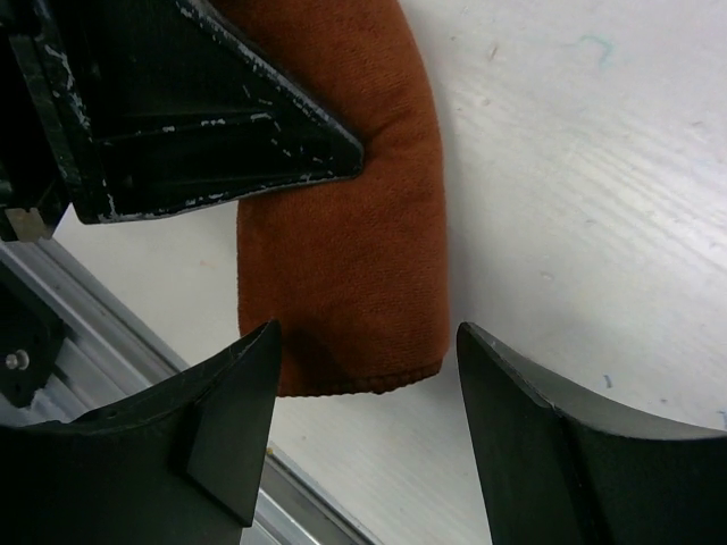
Question: Depth of point (669,182) from the viewer?
Answer: Approx. 15.7 cm

Question: Can you tell if point (569,41) is more than 30 cm away from the camera?
Answer: No

Question: For point (118,309) and point (477,64), which is farther from the camera?
Answer: Point (118,309)

Question: Need to know the nearer one: point (244,491) or point (634,24).
Answer: Point (244,491)

Question: what is distance of point (508,384) to the camera
Answer: Approx. 9.5 cm

Question: Roughly how far is point (634,24) from point (477,64) in the actual scene?
Answer: Approx. 5.5 cm

